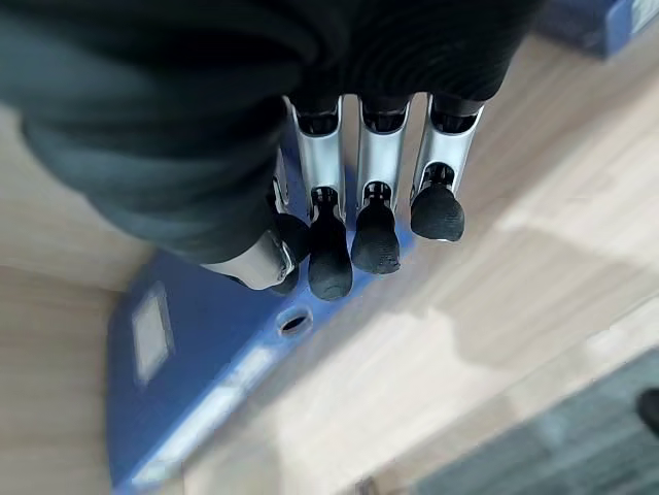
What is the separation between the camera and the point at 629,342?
445 mm

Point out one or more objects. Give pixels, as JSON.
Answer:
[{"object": "wooden shelf", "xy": [484, 300]}, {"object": "blue folder", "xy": [216, 361]}]

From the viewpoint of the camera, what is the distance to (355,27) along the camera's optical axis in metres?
0.06

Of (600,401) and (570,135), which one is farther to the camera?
(600,401)

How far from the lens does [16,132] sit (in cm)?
27.6

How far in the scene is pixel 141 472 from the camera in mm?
260

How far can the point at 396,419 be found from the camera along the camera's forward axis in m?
0.25

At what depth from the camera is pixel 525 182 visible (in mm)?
243

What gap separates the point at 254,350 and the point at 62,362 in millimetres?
235

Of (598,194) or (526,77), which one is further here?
(526,77)

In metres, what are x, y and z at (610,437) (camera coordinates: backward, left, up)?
(-0.475, -0.439, -0.260)

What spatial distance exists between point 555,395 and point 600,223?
38.9cm

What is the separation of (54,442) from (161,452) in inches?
3.91

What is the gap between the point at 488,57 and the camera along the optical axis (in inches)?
2.82

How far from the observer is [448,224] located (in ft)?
0.38

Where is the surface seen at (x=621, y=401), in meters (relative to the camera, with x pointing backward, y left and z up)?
(-0.481, -0.460, -0.209)

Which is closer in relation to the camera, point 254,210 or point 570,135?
point 254,210

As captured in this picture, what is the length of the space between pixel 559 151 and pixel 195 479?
1.457ft
